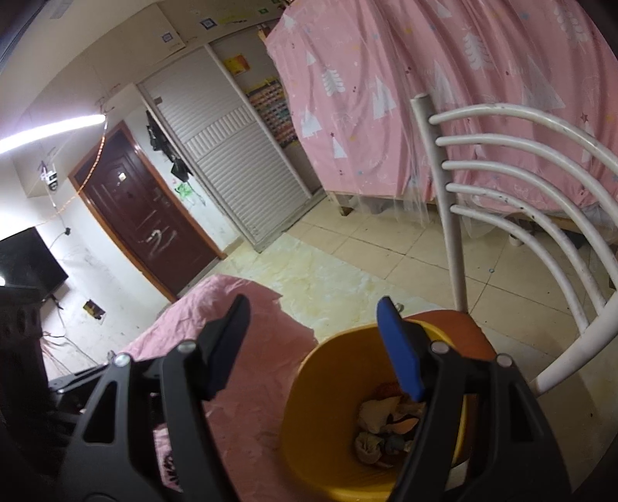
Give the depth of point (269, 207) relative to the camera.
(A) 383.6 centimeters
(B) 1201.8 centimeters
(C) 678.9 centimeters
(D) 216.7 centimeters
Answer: D
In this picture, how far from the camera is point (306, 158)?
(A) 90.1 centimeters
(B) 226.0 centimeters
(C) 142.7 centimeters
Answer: B
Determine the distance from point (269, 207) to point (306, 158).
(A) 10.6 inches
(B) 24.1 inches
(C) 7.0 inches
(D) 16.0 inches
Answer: B
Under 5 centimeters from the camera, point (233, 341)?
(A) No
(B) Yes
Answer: A
